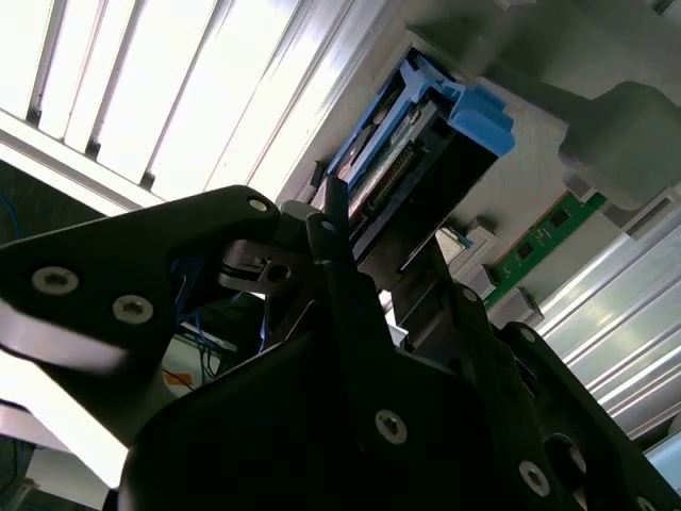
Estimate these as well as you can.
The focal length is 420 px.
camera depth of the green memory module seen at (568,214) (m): 0.26
